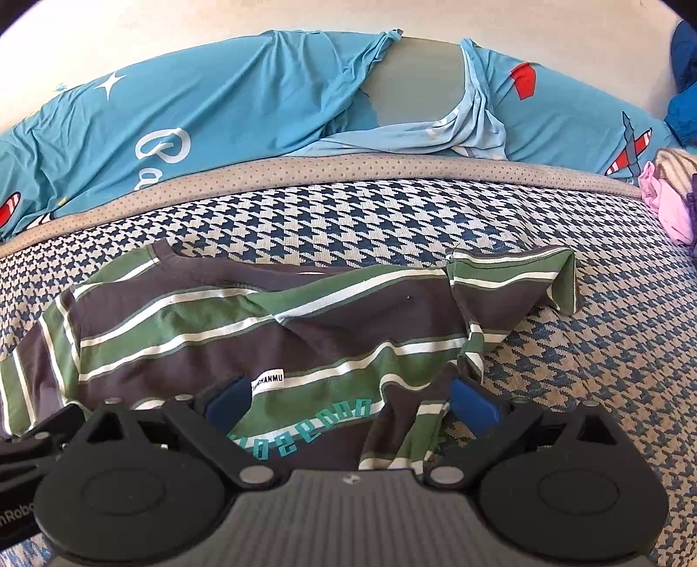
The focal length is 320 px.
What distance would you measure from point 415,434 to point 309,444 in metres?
0.061

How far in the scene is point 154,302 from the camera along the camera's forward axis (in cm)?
21.3

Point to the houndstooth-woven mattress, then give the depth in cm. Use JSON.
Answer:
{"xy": [392, 223], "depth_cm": 29.7}

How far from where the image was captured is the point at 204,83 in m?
0.279

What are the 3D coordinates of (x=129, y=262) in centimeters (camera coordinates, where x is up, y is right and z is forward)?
(3.5, -19.6, 23.7)

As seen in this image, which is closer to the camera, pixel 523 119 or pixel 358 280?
pixel 358 280

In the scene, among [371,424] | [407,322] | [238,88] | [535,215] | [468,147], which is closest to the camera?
[371,424]

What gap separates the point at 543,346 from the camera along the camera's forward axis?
219 millimetres

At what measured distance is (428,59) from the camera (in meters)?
0.306

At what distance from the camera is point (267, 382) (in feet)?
0.635

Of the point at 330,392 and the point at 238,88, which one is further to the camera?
the point at 238,88

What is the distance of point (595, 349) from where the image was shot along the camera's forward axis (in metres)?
0.221

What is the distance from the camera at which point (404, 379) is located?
0.633ft

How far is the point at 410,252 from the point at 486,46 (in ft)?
1.246

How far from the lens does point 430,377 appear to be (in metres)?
0.196

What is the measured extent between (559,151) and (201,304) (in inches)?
20.39

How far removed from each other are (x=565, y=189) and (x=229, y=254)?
1.516 ft

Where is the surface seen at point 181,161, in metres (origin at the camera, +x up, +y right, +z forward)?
(0.168, -0.202, 0.321)
